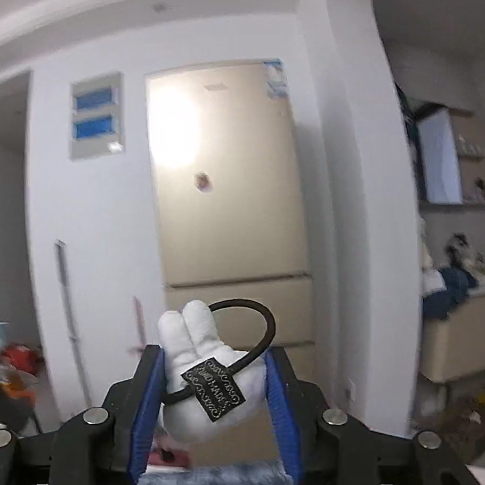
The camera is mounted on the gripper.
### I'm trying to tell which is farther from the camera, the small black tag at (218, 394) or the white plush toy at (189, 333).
white plush toy

